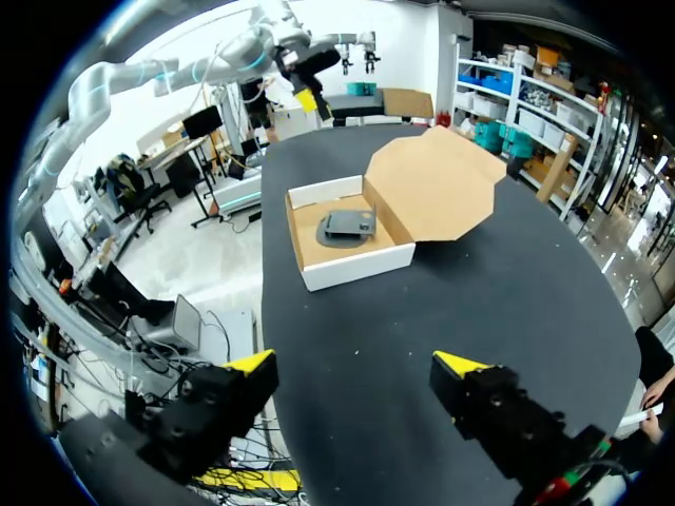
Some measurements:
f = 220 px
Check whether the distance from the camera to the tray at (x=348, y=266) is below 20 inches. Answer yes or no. Yes.
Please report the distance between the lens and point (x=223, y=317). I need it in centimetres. 98.3
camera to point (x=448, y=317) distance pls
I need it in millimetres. 248
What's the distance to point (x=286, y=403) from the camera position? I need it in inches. 7.6
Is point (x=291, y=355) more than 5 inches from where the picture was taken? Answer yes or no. Yes.
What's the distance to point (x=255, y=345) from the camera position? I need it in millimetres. 940
